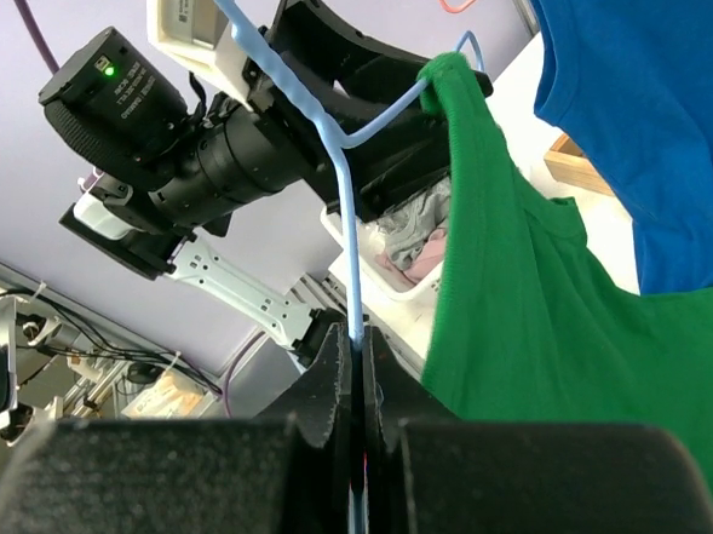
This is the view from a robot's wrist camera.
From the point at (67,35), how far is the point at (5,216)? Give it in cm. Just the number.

28.0

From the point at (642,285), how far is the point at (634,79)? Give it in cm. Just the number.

22.9

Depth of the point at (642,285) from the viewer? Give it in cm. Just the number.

54.3

